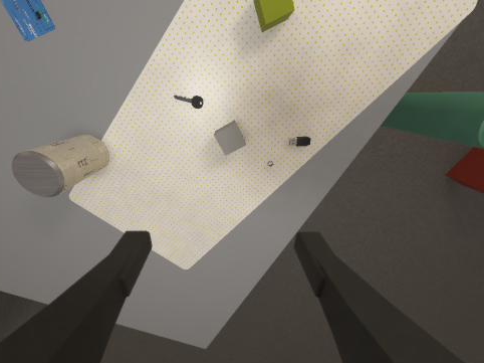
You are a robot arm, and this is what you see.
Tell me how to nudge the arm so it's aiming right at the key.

left 5.1 cm, up 4.7 cm

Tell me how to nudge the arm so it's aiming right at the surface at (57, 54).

left 25.5 cm, up 11.1 cm

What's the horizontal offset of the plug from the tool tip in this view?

right 13.1 cm

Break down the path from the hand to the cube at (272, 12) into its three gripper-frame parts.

right 6.1 cm, up 14.9 cm, forward 25.6 cm

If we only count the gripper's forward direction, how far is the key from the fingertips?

roughly 29.4 cm

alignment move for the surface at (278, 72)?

right 8.5 cm, up 8.7 cm

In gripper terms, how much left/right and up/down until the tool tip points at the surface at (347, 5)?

right 17.1 cm, up 16.7 cm

